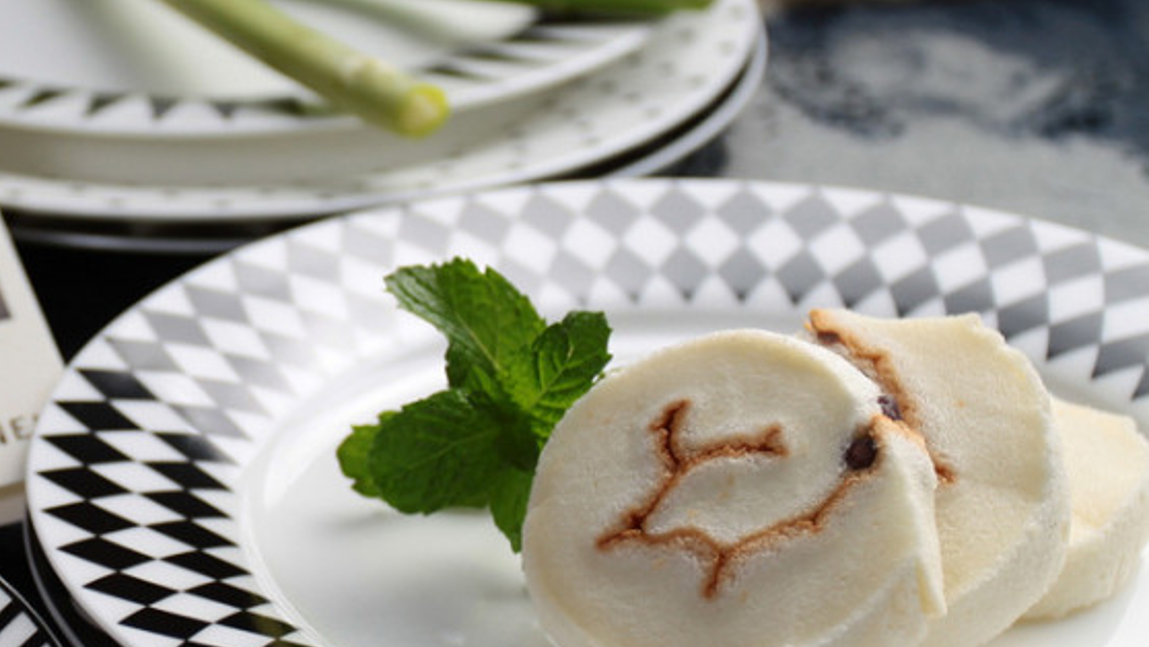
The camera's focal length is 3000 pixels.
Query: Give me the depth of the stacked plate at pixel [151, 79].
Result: ~56.8 centimetres
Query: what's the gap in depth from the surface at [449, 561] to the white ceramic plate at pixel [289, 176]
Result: ~9.0 centimetres
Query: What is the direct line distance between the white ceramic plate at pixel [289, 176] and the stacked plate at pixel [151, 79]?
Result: ~4.1 centimetres
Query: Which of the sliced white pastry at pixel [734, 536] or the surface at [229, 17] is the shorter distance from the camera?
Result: the sliced white pastry at pixel [734, 536]
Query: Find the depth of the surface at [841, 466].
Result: ~41.7 centimetres
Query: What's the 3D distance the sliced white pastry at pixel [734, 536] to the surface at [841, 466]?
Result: ~1.8 centimetres
